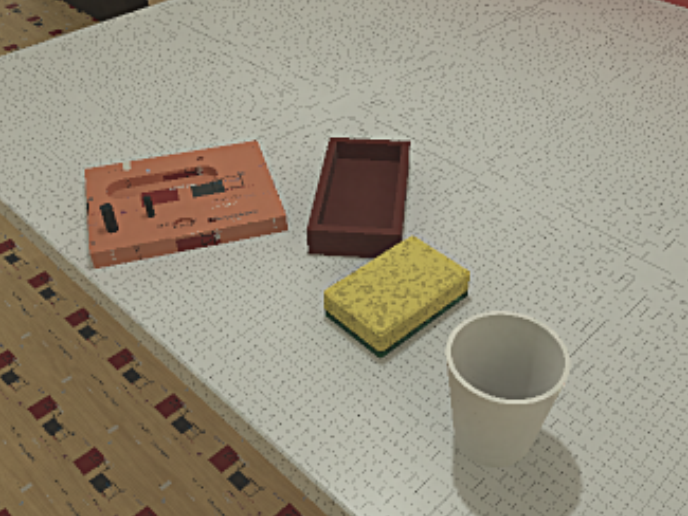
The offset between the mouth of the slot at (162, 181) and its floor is 1.0 cm.
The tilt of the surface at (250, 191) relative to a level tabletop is 0 deg.
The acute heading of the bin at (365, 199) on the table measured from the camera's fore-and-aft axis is 8 deg.
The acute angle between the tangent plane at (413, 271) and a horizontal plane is 0 deg.
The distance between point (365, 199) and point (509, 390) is 24.5 cm.
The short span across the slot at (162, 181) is 3.0 cm.
